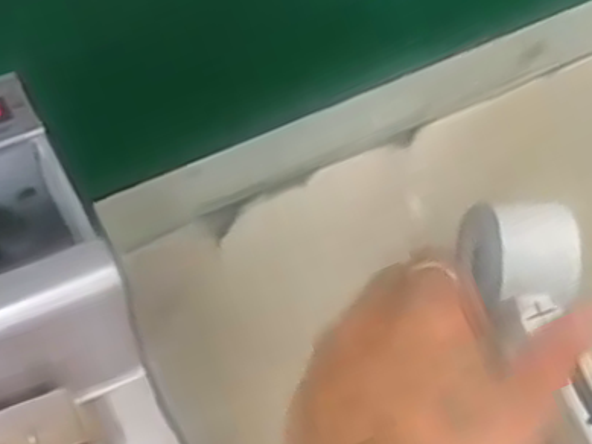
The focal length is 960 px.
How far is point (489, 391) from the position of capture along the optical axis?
344mm

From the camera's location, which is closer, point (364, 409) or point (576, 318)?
point (364, 409)

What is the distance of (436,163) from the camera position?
57.7cm

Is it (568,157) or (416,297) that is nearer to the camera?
(416,297)

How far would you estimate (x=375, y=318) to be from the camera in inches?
14.34

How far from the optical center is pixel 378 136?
0.582 metres

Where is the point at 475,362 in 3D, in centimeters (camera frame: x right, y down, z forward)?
(6.5, 5.1, 34.7)

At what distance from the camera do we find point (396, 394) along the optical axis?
33.6cm

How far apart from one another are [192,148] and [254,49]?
0.371 feet

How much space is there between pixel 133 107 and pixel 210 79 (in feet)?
0.262

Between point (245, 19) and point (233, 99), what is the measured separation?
77mm

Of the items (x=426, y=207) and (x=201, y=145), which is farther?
(x=201, y=145)

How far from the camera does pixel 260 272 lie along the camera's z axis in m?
0.534

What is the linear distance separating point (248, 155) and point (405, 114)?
0.099 metres

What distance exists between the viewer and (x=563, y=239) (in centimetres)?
49.1

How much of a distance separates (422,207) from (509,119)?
8.4 centimetres

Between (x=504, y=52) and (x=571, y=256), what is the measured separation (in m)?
0.190

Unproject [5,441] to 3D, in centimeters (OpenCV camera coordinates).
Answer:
(-11.0, 8.3, 35.8)

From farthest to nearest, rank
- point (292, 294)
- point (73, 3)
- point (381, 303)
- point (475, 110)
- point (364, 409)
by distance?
point (73, 3) > point (475, 110) > point (292, 294) > point (381, 303) > point (364, 409)

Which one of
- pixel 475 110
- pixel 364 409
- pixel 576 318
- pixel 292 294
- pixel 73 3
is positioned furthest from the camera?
pixel 73 3

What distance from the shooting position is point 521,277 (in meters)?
0.485

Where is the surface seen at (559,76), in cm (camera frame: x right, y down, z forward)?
(16.4, -9.0, 61.5)

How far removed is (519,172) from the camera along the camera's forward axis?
1.906 ft
